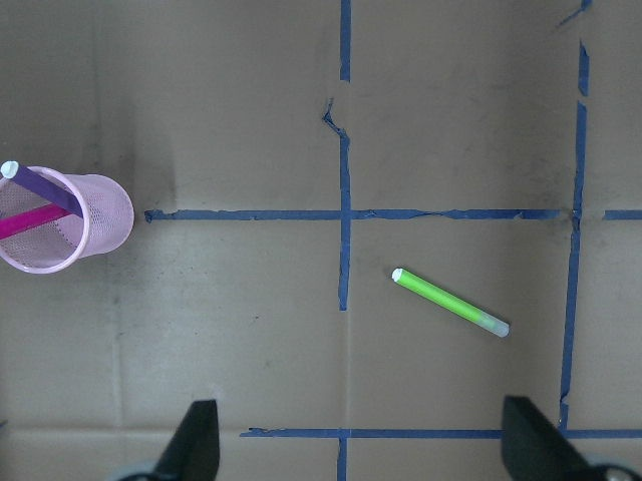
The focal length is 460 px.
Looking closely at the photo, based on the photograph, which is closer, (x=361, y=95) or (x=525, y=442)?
(x=525, y=442)

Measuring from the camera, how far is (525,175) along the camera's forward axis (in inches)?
18.69

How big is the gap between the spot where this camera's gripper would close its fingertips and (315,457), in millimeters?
396

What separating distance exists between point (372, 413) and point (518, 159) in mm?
309

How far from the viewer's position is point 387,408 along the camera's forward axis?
503 millimetres

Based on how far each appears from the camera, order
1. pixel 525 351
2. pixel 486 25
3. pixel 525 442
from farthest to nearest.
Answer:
pixel 525 351 > pixel 486 25 > pixel 525 442

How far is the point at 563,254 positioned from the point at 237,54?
0.392 m

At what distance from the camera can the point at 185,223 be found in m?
0.485

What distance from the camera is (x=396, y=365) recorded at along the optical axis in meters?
0.498

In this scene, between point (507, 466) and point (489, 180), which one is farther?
point (489, 180)

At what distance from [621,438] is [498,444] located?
0.135 metres

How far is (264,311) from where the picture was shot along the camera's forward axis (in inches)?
19.43

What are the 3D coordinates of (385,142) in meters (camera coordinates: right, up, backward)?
(0.060, 0.097, -0.473)

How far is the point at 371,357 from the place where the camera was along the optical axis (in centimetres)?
49.7

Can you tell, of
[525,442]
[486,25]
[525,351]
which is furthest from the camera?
[525,351]

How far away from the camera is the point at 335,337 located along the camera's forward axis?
495 mm

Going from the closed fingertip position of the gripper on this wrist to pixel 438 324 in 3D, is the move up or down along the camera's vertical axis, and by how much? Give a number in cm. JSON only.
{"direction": "down", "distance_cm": 3.2}

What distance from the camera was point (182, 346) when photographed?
1.636 ft

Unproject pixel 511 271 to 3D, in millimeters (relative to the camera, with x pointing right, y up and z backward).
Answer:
(193, -35, -485)

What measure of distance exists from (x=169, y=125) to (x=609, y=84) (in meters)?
0.447

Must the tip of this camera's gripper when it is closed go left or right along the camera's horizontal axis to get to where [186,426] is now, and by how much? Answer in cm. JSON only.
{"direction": "left", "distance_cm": 4.9}

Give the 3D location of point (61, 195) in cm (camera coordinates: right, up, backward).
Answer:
(-23.2, 3.7, -40.5)

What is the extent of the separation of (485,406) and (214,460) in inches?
16.97

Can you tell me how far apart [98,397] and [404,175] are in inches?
16.05

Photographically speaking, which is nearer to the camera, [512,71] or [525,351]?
[512,71]

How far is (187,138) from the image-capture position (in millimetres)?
475

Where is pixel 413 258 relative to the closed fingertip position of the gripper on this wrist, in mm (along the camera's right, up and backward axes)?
(80, 39, -326)
